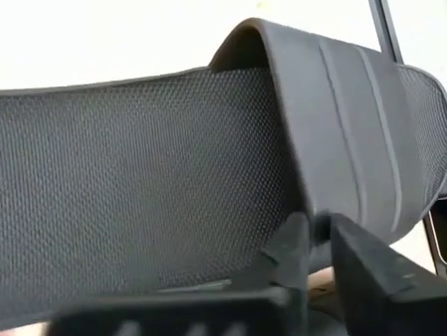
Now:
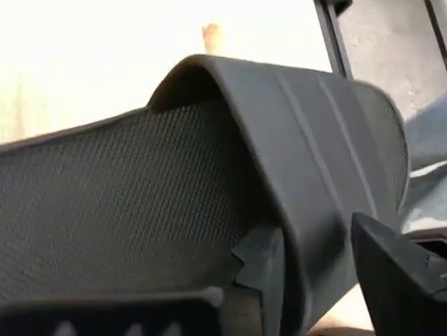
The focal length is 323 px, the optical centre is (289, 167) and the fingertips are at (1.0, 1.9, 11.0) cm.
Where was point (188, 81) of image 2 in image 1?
[243, 45]
